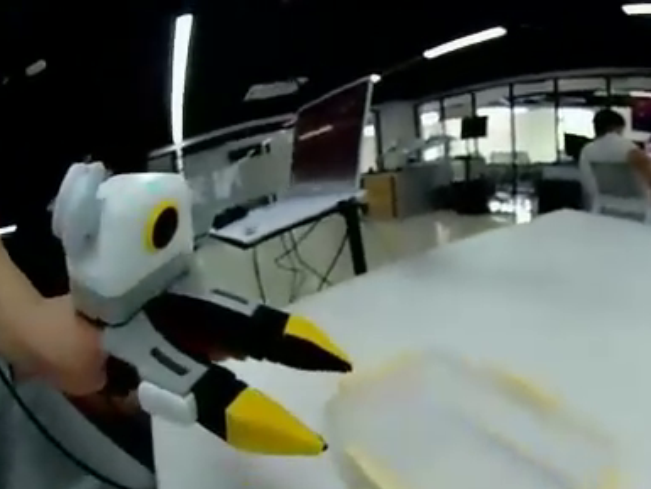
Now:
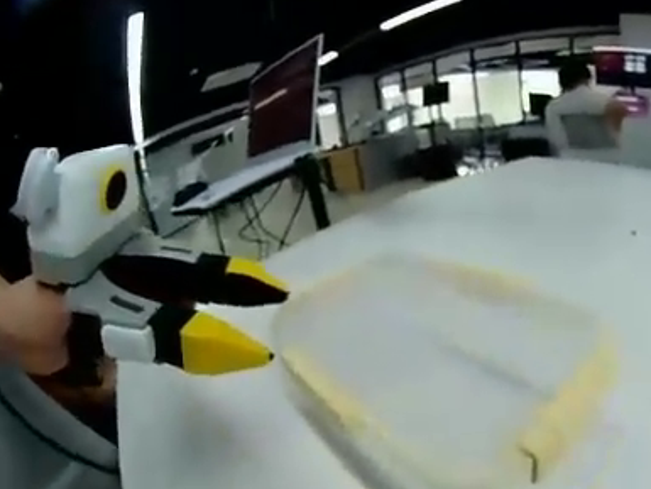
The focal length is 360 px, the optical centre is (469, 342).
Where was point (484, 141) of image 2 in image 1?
[517, 177]
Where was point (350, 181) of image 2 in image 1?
[384, 208]
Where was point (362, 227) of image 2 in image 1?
[398, 279]
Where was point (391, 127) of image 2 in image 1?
[427, 156]
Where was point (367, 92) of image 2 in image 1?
[406, 118]
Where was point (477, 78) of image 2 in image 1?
[515, 113]
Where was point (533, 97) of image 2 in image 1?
[568, 137]
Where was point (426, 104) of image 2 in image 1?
[464, 136]
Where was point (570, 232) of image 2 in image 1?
[600, 309]
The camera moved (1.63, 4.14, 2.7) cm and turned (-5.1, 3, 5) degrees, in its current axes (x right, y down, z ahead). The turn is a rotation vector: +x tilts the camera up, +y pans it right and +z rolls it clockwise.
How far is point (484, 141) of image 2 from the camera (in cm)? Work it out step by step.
In image 1: (517, 177)
Lens distortion: too large to triangulate
Estimated depth ≈ 458.5 cm
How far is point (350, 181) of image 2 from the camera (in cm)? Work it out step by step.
In image 1: (384, 208)
Lens distortion: too large to triangulate
Estimated depth ≈ 436.4 cm
